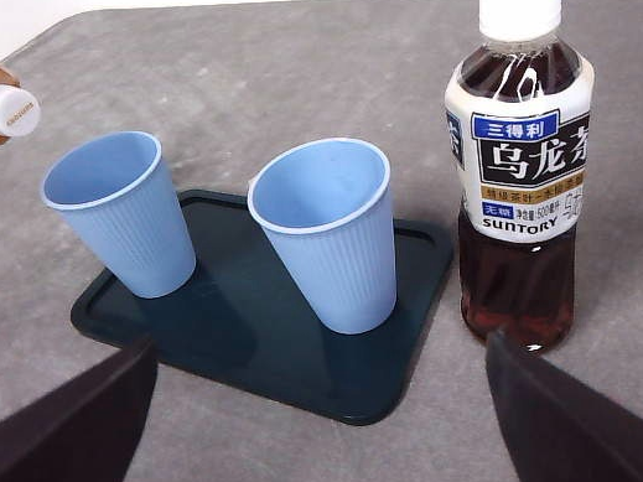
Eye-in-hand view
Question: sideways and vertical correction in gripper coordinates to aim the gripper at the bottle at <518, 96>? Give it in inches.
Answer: Go 3.0 in right and 1.5 in up.

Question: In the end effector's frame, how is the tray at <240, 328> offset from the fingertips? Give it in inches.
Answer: You'd move 2.2 in left, 5.5 in down and 9.0 in forward.

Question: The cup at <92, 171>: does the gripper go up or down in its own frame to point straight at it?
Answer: To aim directly at the cup at <92, 171>, the end effector must shift, in its own frame, down.

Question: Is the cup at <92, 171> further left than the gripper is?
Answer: yes

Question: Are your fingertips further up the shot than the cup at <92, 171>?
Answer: No.

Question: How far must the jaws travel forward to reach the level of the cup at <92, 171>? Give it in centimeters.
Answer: Roughly 29.3 cm.

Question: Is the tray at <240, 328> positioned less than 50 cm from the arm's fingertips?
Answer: yes

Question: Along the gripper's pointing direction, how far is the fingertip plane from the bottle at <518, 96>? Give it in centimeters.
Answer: 11.8 cm ahead.

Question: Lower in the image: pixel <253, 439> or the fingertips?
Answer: In the image, pixel <253, 439> appears lower than the fingertips.

